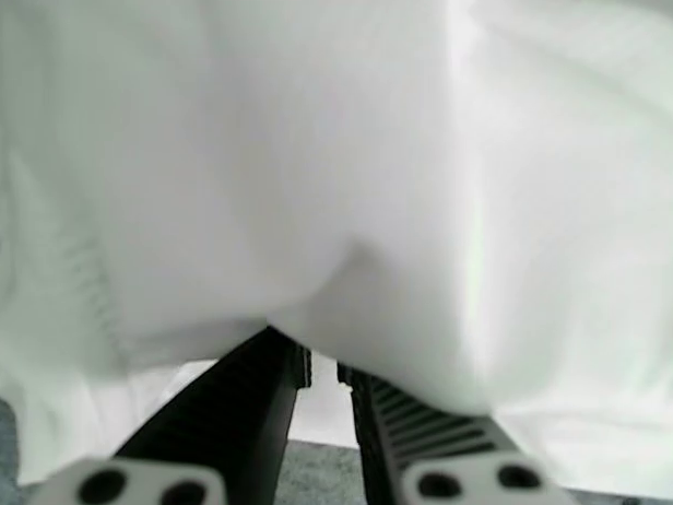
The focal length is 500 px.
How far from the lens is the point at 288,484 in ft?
0.598

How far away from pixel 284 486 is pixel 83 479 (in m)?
0.115

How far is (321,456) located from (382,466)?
8.3 cm

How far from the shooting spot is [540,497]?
3.24 inches

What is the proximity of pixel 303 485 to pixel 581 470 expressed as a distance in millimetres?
112

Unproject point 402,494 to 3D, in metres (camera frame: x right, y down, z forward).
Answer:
(0.011, 0.040, 0.083)

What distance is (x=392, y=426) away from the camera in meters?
0.101

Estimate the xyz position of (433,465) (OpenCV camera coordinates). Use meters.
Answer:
(0.017, 0.038, 0.089)

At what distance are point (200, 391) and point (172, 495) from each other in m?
0.032

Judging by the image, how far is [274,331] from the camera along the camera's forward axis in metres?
0.140

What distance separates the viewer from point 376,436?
0.100 meters

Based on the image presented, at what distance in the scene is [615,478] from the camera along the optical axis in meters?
0.204

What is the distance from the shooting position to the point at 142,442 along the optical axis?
97mm

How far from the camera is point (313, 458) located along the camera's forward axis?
0.560 feet

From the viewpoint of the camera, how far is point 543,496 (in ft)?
0.271

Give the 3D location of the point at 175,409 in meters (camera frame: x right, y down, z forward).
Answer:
(-0.034, 0.033, 0.106)
